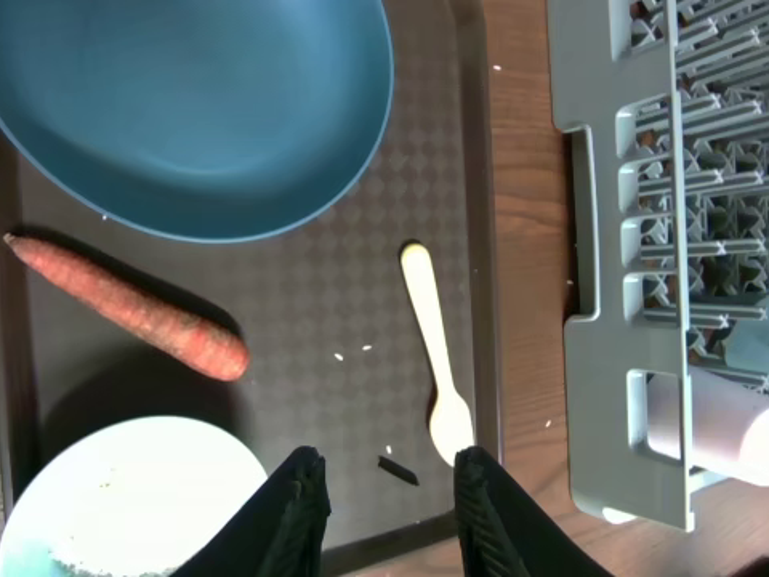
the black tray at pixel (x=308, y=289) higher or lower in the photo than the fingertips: Higher
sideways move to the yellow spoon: Right: 4.7 cm
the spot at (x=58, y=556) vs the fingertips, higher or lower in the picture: Lower
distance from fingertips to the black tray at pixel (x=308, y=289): 23.8 cm
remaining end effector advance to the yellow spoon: 22.0 cm
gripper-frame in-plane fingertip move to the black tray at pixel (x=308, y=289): Left: 4.8 cm and down: 7.1 cm
